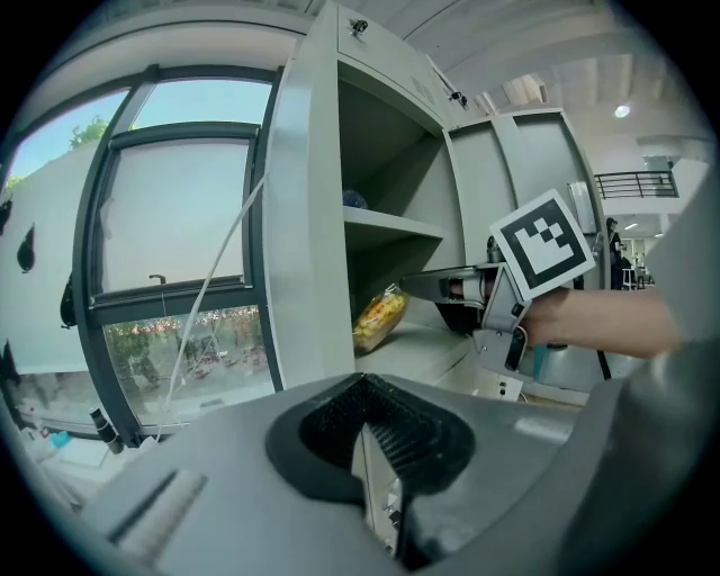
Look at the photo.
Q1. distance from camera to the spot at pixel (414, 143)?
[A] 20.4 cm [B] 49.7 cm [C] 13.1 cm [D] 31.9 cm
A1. D

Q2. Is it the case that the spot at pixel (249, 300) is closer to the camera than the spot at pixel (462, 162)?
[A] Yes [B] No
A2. B

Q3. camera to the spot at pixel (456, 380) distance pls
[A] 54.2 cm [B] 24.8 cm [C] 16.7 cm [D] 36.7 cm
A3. B

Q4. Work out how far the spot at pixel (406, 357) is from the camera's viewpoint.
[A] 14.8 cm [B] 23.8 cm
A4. B

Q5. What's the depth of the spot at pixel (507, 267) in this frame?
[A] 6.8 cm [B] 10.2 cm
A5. B

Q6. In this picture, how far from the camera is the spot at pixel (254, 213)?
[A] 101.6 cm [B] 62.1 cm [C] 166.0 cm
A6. B

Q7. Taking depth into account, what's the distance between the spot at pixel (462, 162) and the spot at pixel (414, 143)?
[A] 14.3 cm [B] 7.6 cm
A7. A

